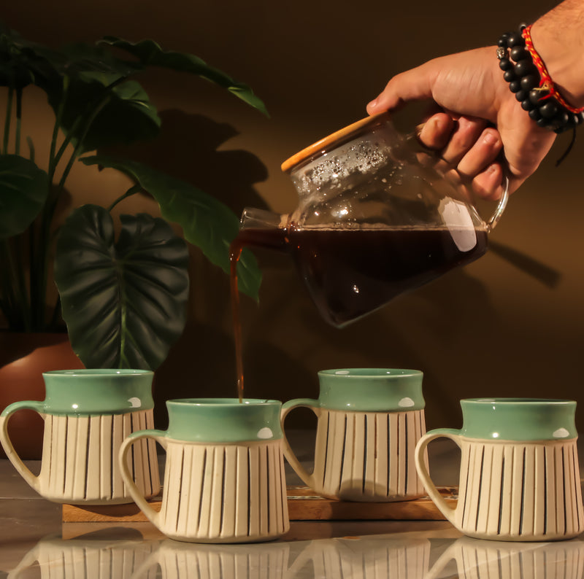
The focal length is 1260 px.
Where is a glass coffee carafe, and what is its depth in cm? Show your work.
Pixel: (371, 218)
Edges: (239, 235), (506, 200)
Apparent span = √((506 − 239)² + (235 − 200)²) = 269 px
Actual span ≈ 18.7 cm
Distance = focal length × actual span / apparent span = 1260 × 18.7 / 269 = 87.6 cm
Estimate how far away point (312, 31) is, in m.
1.37
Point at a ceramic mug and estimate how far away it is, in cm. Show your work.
Pixel: (217, 471)
Edges: (203, 398), (232, 541)
Apparent span = √((232 − 203)² + (541 − 398)²) = 146 px
Actual span ≈ 9.6 cm
Distance = focal length × actual span / apparent span = 1260 × 9.6 / 146 = 82.8 cm
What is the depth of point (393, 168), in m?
0.88
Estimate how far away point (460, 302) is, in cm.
138.0
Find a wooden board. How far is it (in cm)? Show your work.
Pixel: (296, 510)
Edges: (63, 513), (454, 504)
Apparent span = √((454 − 63)² + (513 − 504)²) = 391 px
Actual span ≈ 28.8 cm
Distance = focal length × actual span / apparent span = 1260 × 28.8 / 391 = 92.8 cm
